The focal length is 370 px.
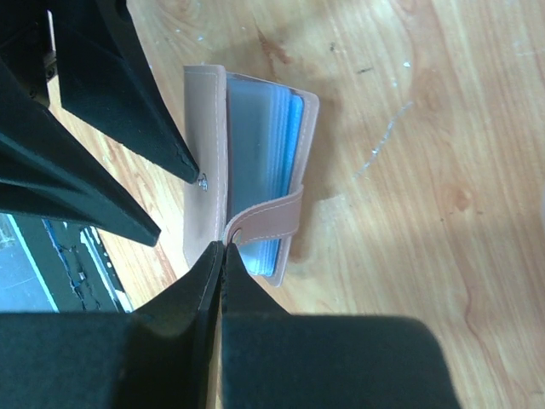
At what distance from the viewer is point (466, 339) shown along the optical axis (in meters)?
0.188

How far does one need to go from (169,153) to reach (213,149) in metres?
0.022

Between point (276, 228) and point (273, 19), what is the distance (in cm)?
10.2

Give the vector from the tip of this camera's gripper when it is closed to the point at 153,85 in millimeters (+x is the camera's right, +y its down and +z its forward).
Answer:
(-30, -69, 4)

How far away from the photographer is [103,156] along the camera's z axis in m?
0.263

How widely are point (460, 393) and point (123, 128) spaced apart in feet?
0.705

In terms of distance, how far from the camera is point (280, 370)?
0.101ft

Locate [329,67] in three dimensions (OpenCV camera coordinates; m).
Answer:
(0.026, -0.064, 0.174)

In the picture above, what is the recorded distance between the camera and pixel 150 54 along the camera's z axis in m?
0.216

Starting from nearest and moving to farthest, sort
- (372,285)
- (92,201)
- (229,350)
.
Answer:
(229,350) → (92,201) → (372,285)

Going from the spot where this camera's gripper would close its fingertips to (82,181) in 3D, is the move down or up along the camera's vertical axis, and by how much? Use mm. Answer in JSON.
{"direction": "up", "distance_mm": 27}

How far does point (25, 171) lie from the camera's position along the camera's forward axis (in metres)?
0.127

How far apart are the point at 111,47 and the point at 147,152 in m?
0.051

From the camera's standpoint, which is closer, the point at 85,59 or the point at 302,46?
the point at 85,59

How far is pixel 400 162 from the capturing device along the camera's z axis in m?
0.174

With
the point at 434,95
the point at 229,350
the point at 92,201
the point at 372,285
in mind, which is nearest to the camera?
the point at 229,350

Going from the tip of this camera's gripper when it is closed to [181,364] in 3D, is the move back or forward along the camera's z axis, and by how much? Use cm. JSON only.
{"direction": "back", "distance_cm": 9.9}

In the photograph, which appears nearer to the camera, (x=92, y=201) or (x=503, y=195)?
(x=92, y=201)

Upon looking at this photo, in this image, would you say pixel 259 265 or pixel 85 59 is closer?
pixel 85 59

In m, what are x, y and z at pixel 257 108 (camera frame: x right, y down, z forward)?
(-0.008, -0.047, 0.178)

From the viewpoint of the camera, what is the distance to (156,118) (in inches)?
6.03

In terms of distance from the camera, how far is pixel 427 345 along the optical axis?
3.4 cm

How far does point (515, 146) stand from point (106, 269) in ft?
0.978

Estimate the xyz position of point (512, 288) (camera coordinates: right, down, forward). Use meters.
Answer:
(0.105, 0.037, 0.171)

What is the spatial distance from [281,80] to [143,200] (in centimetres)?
13.6

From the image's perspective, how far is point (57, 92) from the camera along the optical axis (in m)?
0.266

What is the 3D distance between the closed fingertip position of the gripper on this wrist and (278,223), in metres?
0.033
